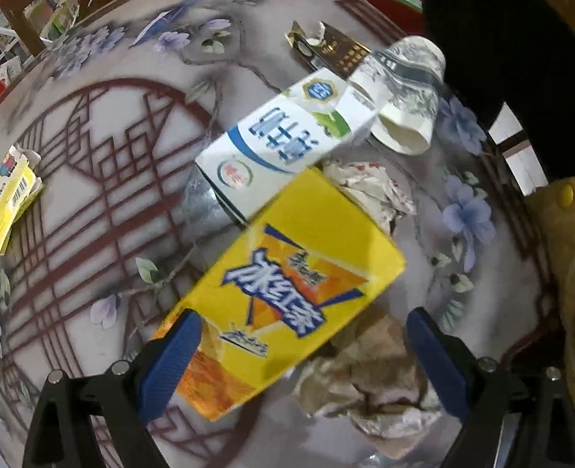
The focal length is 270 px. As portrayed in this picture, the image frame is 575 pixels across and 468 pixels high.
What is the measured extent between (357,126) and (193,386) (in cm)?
16.9

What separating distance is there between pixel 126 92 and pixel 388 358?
0.298 metres

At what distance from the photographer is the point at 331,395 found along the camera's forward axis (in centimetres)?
11.7

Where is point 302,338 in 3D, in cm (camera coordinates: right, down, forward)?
(0.6, 4.2, 10.1)

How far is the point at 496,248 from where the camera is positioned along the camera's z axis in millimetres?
171

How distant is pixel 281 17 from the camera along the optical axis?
219 millimetres

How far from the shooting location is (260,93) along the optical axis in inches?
7.63

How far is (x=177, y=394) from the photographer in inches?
5.83

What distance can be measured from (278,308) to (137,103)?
21.8 cm

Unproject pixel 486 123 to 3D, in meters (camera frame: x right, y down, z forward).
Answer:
(0.213, -0.122, 0.209)

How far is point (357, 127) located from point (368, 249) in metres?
0.085

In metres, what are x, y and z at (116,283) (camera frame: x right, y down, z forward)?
(-0.125, 0.035, 0.162)

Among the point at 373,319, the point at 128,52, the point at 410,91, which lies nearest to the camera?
the point at 373,319

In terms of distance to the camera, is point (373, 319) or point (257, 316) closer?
point (257, 316)

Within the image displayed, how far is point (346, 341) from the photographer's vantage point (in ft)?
0.437

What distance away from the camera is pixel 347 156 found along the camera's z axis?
0.183 metres

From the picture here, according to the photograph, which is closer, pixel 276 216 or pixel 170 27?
pixel 276 216

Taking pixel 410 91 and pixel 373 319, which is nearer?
pixel 373 319

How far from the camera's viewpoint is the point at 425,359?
3.26 inches

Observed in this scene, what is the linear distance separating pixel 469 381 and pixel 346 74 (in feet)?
0.691

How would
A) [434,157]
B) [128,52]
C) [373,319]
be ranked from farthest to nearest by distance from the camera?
1. [128,52]
2. [434,157]
3. [373,319]

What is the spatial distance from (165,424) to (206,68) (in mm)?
292

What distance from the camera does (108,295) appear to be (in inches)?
6.30
